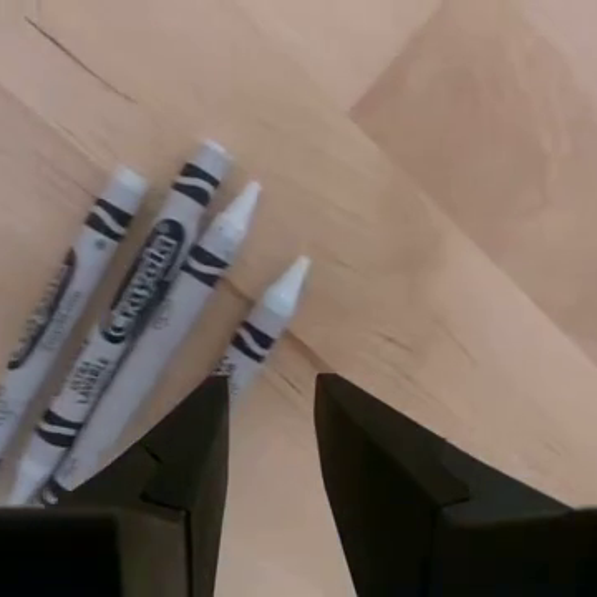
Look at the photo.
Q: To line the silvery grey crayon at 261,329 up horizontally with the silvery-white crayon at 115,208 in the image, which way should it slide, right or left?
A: Left
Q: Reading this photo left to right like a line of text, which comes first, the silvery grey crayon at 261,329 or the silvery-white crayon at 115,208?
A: The silvery-white crayon
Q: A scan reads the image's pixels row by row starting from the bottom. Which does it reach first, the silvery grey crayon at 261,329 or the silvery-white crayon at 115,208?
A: The silvery grey crayon
